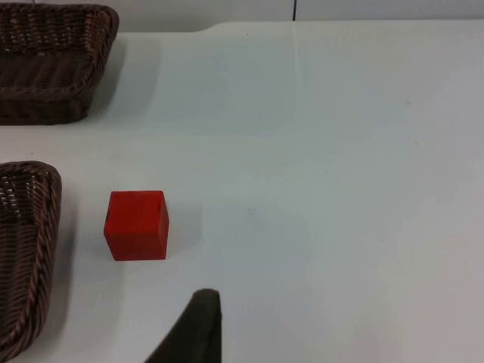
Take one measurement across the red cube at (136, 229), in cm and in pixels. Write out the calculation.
True size ≈ 6.7 cm
Edges: (136, 190), (136, 260)
Size in the image = 260 - 190 = 70 px
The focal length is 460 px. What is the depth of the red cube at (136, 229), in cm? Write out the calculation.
Distance = focal length * true size / size in the image = 460 * 6.7 / 70 = 44.0 cm
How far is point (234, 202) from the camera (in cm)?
48.9
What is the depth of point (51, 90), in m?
0.513
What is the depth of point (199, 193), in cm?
49.8
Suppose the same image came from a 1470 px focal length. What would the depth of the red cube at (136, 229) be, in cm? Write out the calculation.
Distance = focal length * true size / size in the image = 1470 * 6.7 / 70 = 140.7 cm
